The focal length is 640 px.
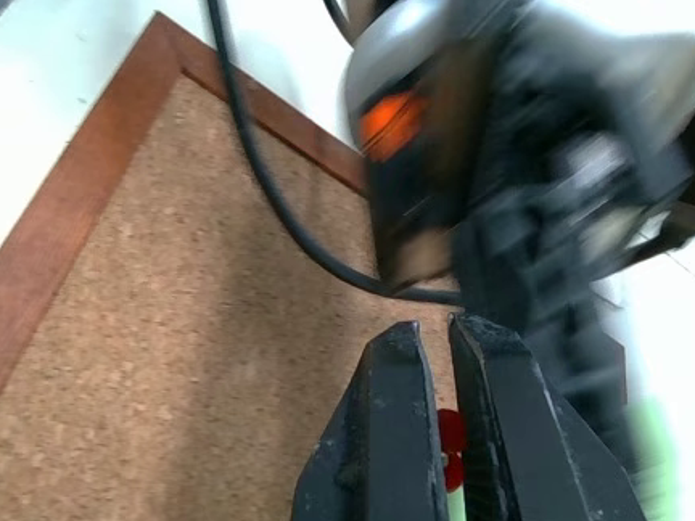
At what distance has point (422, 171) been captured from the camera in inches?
5.15

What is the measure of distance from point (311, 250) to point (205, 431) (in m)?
0.077

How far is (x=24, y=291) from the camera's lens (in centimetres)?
16.6

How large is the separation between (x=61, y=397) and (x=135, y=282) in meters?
0.040

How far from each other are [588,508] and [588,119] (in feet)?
0.262

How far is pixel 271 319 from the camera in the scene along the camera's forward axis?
0.210 meters

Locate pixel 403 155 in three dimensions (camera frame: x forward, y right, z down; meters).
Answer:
(0.134, 0.012, -0.022)

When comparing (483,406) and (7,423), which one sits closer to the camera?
(483,406)

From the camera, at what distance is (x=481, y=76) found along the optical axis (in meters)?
0.118

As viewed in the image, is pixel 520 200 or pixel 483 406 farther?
pixel 520 200

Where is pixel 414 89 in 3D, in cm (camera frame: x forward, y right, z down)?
(13.1, 1.4, -3.5)

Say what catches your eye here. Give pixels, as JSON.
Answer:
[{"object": "red pushpin", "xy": [448, 443]}]

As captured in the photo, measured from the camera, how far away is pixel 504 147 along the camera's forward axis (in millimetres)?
123

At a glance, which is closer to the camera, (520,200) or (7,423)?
(520,200)

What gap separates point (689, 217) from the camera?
142 mm

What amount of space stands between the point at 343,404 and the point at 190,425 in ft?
0.372

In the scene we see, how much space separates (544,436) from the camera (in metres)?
0.067

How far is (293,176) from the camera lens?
0.802ft
